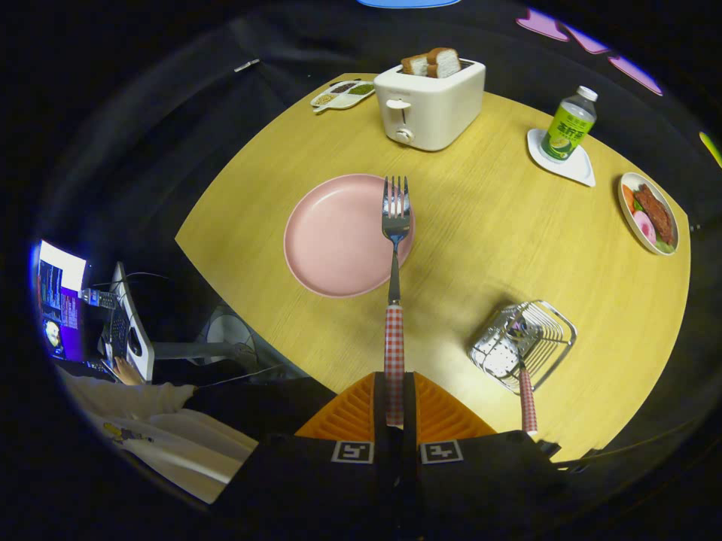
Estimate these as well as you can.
### Estimate how far from the lens the spot at 199,287 is. [inches]
Approximately 47.4 inches

### In terms of distance to the camera, which is greater: the white rounded-triangle coaster near 572,167 or the spot at 269,126?
The spot at 269,126

### Could you estimate how far the plate near 331,236 is from the camera in inches?
Approximately 14.7 inches

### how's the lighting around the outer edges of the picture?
it's very dark around the edges, while the middle is well lit.

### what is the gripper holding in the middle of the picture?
it's holding a fork with a checkered handle.

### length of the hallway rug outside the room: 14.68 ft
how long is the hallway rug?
the hallway rug is 14.68 ft long.

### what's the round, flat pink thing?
a pink plate

